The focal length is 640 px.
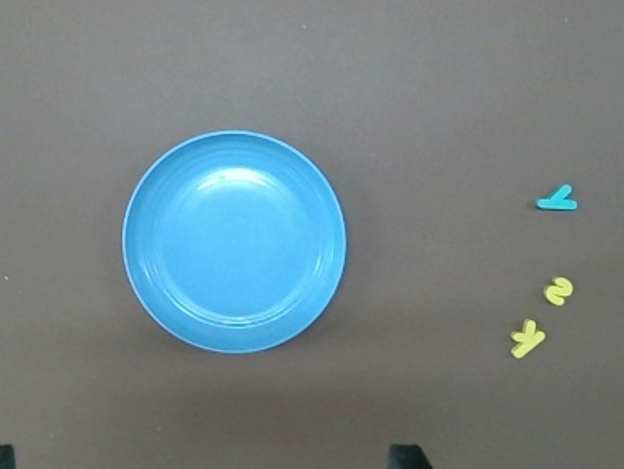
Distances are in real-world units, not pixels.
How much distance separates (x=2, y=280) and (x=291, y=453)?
317 mm

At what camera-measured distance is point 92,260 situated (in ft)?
1.875

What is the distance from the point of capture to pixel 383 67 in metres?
0.575

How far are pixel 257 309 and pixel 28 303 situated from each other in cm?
21.6

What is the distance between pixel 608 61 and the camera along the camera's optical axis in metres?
0.589

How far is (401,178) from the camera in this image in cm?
58.5

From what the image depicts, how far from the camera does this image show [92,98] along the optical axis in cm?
55.8

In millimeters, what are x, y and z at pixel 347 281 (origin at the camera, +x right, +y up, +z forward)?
(31, -43, 590)

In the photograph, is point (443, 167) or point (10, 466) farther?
point (443, 167)

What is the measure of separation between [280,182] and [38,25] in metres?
0.263

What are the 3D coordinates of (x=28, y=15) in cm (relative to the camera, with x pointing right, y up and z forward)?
(-25.8, 20.0, 54.7)

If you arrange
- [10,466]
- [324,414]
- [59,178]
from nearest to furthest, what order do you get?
[10,466] → [59,178] → [324,414]

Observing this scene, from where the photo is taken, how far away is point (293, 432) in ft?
1.967

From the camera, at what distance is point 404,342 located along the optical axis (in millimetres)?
599

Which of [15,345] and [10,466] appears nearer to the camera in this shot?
[10,466]

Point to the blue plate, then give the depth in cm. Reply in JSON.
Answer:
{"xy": [234, 241], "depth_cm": 57.1}

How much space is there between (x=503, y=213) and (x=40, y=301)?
0.436m

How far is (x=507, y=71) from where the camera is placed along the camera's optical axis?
1.913ft
